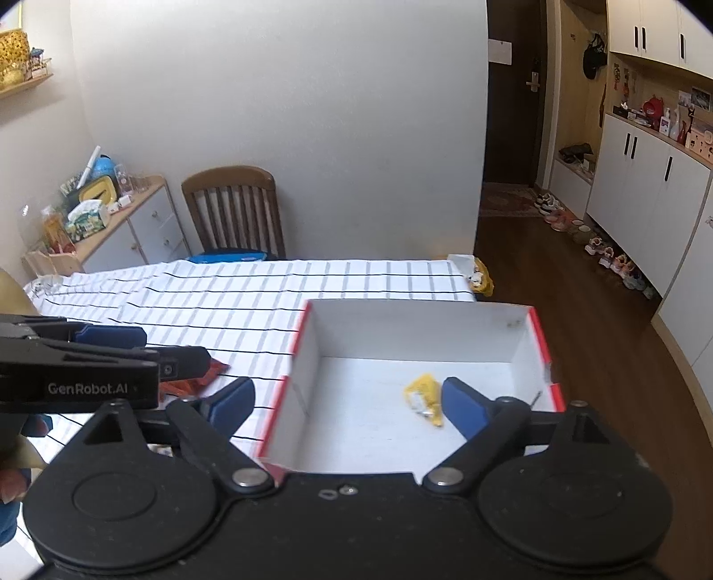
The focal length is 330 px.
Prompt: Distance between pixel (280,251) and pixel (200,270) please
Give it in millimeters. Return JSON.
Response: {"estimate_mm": 605}

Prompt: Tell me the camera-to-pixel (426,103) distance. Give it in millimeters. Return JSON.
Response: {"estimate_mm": 978}

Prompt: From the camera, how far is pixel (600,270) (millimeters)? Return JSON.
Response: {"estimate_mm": 1718}

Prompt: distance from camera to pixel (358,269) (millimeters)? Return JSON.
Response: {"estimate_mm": 612}

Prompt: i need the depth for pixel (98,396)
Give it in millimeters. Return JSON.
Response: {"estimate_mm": 115}

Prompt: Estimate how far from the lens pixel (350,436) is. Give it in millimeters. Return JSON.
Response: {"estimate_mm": 370}

